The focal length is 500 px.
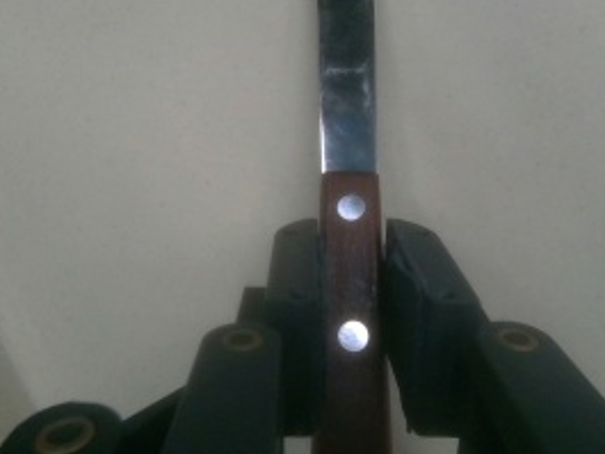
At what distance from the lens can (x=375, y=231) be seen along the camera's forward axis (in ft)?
0.302

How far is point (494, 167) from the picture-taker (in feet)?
0.435

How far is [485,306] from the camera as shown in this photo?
0.127m

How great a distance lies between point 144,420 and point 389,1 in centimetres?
12.8

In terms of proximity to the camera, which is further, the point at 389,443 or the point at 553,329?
the point at 553,329

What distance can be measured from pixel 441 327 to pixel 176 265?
8.2cm

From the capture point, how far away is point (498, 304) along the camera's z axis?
12.7cm

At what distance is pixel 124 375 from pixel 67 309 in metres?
0.024

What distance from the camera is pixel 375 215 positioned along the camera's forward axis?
93 mm

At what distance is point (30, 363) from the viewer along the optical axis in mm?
131

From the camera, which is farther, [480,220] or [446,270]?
[480,220]

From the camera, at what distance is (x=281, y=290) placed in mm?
76

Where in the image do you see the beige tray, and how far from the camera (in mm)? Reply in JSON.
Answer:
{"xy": [565, 90], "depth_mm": 135}

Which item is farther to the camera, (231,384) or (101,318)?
(101,318)

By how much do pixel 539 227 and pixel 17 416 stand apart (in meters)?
0.145

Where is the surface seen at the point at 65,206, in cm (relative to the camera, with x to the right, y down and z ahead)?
(-6.6, -0.6, 13.8)

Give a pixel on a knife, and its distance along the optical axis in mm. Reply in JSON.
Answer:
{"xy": [350, 158], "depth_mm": 97}

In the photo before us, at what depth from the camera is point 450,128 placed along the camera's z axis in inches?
5.31

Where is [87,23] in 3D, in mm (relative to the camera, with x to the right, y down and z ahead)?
(-64, -60, 147)
